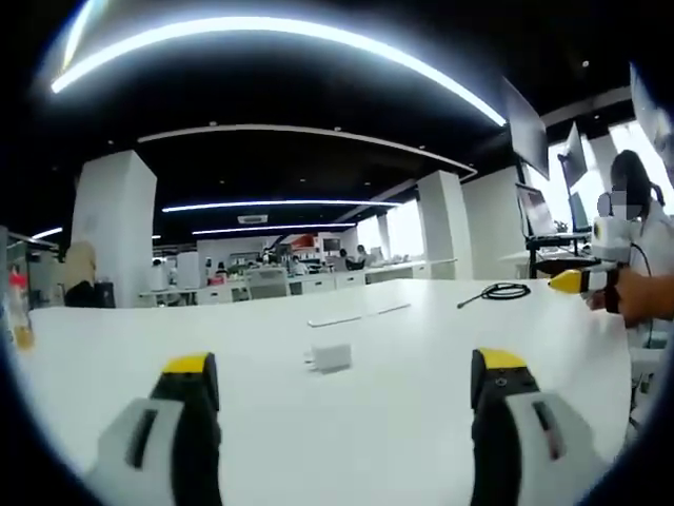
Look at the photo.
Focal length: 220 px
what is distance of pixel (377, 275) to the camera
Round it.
326 cm.
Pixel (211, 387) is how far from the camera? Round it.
7 cm.
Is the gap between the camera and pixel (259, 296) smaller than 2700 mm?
Yes.
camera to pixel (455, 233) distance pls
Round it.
408 cm.
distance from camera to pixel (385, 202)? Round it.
564 cm.
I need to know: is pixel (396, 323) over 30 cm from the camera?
Yes.
